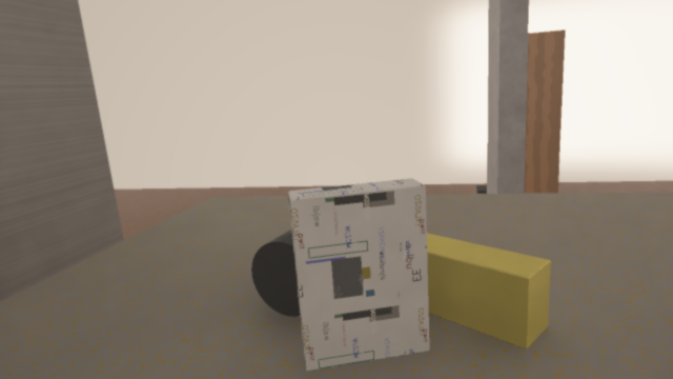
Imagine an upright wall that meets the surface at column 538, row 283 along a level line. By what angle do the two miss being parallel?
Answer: about 0°
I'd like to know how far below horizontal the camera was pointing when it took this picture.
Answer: about 13°
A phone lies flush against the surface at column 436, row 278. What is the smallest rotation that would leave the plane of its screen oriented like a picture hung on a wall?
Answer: about 0°
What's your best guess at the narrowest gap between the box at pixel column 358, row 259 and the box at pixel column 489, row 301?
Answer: about 2.7 cm
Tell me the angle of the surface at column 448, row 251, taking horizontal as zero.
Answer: about 1°
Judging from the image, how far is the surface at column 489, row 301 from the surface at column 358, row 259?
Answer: about 9.7 cm
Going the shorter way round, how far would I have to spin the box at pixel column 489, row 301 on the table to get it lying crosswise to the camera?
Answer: about 46°
